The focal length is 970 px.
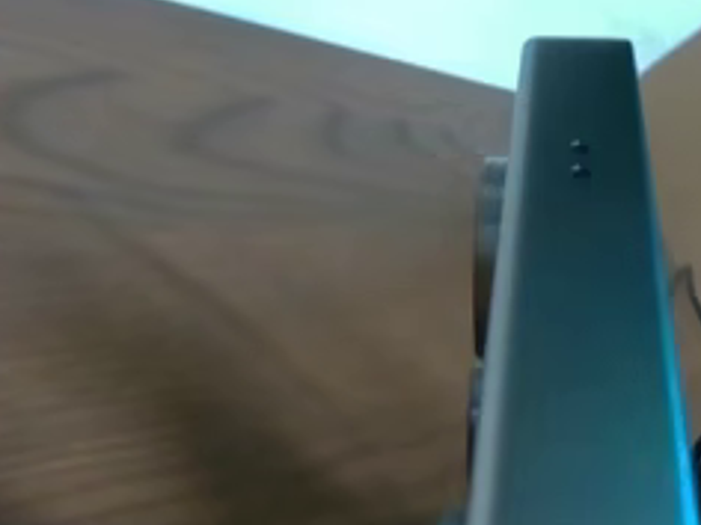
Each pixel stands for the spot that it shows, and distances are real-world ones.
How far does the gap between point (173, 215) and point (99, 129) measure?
56 mm

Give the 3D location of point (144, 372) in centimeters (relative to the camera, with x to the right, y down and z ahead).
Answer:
(-8.7, 4.8, 46.4)

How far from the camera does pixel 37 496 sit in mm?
395

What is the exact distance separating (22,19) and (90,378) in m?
0.20

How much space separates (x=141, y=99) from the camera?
0.57 m

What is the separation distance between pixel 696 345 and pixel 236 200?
642 millimetres

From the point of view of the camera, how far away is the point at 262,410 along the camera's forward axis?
50.2cm

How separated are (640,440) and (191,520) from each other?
1.260 ft

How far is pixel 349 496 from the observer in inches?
20.11

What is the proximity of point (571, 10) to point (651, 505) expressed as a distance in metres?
0.89

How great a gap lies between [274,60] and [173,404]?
314 mm

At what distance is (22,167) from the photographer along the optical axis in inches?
18.90

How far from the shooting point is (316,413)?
20.83 inches

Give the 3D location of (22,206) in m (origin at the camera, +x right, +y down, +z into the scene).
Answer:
(-0.138, -0.026, 0.467)

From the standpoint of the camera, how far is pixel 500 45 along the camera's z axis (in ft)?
2.97

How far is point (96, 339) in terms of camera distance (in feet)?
1.49

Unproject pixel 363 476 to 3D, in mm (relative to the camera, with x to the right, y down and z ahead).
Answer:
(10, 113, 529)

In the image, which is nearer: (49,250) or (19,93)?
(49,250)

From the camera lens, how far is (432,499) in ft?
1.82
